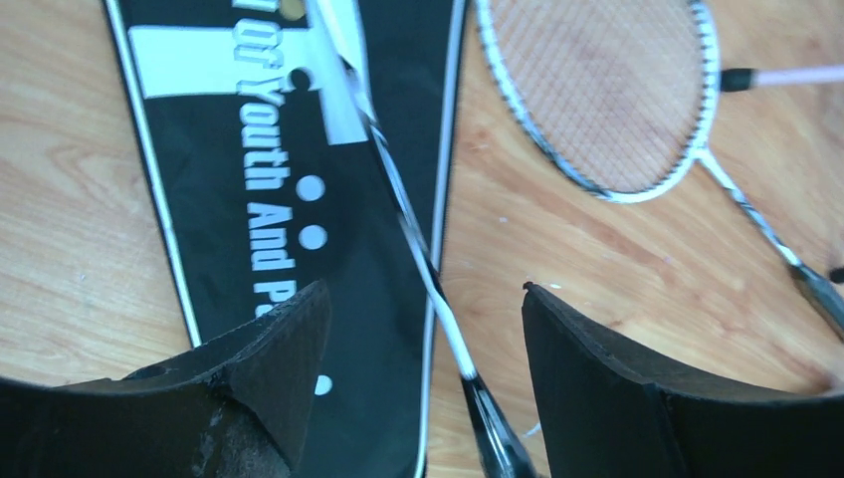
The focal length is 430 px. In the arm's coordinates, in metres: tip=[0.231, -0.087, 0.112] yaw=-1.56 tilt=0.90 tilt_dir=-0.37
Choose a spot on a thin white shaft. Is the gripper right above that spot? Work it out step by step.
Thin white shaft: pixel (813, 75)
Spot straight below the gripper: (356, 263)
Offset right in the picture ~ 0.361 m
Offset up in the picture ~ 0.140 m
Picture right, in the arm's axes = (cos(yaw), sin(yaw)) = (cos(-1.56), sin(-1.56)) = (0.011, -1.000)
Picture up, in the arm's axes = (-sin(yaw), cos(yaw)) = (1.000, 0.011)
Move = offset right * picture right + offset up * picture up = 0.361 * (0.011, -1.000) + 0.140 * (1.000, 0.011) = (0.144, -0.359) m
Target = tip + move = (0.231, -0.087) + (0.144, -0.359) = (0.375, -0.446) m
Length of the move = sqrt(0.144**2 + (-0.359)**2) = 0.387 m
Lined up (within 0.02 m)? 0.387 >= 0.02, so no
